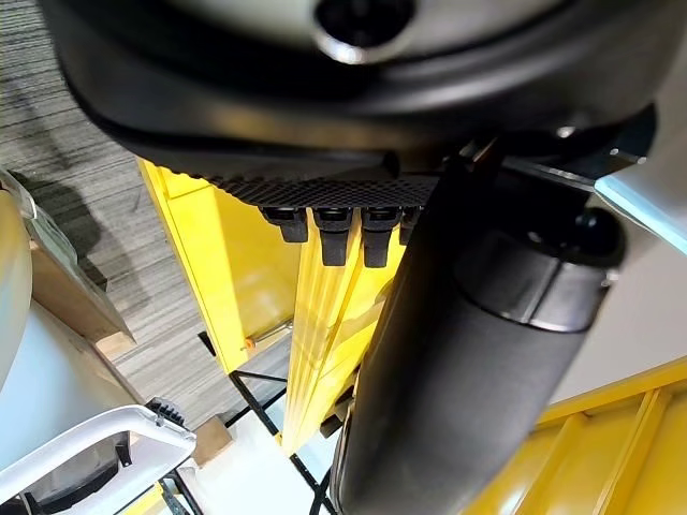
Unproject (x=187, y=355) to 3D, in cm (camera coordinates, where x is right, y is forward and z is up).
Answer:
(-73.1, 138.1, -36.1)

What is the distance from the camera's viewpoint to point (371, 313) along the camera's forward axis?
0.315 metres

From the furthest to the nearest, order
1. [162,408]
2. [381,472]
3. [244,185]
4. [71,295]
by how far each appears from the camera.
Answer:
[71,295]
[162,408]
[381,472]
[244,185]

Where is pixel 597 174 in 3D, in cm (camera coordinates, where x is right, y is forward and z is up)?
(3.9, 5.3, 1.6)

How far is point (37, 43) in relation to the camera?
18.14 inches

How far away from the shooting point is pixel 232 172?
0.064 meters

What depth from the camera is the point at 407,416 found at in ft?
0.270

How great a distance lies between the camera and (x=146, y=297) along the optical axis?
970mm

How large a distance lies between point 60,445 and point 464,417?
0.438 meters

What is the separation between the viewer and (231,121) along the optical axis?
53 millimetres

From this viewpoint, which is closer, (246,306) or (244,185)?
(244,185)

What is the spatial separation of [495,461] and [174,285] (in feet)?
3.674

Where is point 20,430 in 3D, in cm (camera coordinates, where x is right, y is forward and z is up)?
(-36.2, 33.8, -17.1)

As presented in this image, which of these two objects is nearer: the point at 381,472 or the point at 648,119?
the point at 648,119

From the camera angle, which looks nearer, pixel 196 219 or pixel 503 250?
pixel 503 250

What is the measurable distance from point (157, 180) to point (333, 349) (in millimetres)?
438

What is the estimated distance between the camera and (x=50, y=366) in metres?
0.387

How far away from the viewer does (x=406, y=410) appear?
81 millimetres

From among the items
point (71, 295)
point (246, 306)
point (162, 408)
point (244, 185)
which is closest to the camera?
point (244, 185)

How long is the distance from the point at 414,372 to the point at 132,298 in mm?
1089

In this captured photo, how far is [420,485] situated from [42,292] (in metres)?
0.651

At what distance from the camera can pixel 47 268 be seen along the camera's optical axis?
491mm
